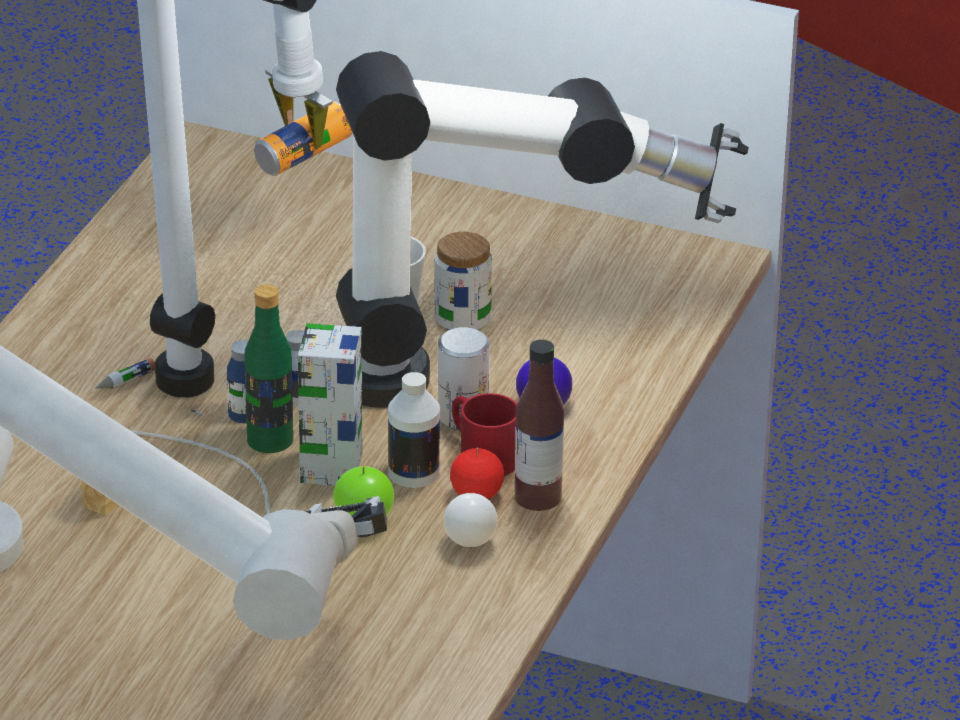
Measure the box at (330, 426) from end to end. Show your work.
Actual size ≈ 21.0 cm
Opposite edges: (330, 325), (330, 484)
Apparent size = 484 - 325 = 159 px
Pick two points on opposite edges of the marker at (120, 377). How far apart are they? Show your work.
Actual size ≈ 8.7 cm
Opposite edges: (95, 388), (154, 363)
Apparent size = √((154 - 95)² + (388 - 363)²) = 64 px
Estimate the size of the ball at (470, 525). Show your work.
Actual size ≈ 6.5 cm
Opposite edges: (470, 493), (470, 546)
Apparent size = 546 - 493 = 53 px
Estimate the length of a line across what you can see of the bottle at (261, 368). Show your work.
Actual size ≈ 5.8 cm
Opposite edges: (245, 369), (291, 367)
Apparent size = √((291 - 245)² + (369 - 367)²) = 46 px
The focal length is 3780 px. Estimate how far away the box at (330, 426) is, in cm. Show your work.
Depth = focal length · actual size / apparent size = 3780 · 21.0 / 159 = 499.2 cm
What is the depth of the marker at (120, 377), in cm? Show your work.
Depth = focal length · actual size / apparent size = 3780 · 8.7 / 64 = 513.8 cm
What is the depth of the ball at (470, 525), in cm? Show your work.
Depth = focal length · actual size / apparent size = 3780 · 6.5 / 53 = 463.6 cm
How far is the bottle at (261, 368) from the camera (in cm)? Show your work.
Depth = focal length · actual size / apparent size = 3780 · 5.8 / 46 = 476.6 cm
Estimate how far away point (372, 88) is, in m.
4.691
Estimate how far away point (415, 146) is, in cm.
472.5
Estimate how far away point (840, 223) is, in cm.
681.3
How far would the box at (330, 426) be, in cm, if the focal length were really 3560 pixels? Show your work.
Depth = focal length · actual size / apparent size = 3560 · 21.0 / 159 = 470.2 cm
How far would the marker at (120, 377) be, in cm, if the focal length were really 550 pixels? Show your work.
Depth = focal length · actual size / apparent size = 550 · 8.7 / 64 = 74.8 cm
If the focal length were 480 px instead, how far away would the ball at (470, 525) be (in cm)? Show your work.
Depth = focal length · actual size / apparent size = 480 · 6.5 / 53 = 58.9 cm
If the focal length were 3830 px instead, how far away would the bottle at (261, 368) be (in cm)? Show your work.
Depth = focal length · actual size / apparent size = 3830 · 5.8 / 46 = 482.9 cm
